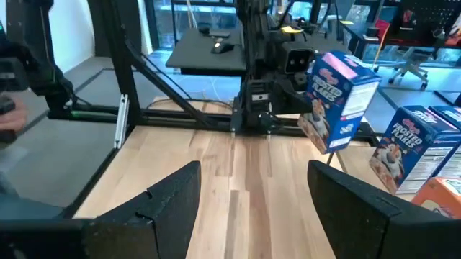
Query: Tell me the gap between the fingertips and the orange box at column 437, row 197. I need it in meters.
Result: Distance is 0.233 m.
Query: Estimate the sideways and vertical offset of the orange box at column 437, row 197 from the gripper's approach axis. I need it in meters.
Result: In the tool frame, pointing the fingers straight at the orange box at column 437, row 197 calls for a shift of 0.192 m to the right and 0.089 m down.
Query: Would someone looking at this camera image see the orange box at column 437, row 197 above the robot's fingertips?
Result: No.
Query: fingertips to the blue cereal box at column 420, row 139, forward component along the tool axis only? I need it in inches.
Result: 7.7 in in the pointing direction.
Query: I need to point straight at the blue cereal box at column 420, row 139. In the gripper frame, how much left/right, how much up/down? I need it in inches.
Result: It's 9.5 in to the right and 2.7 in down.
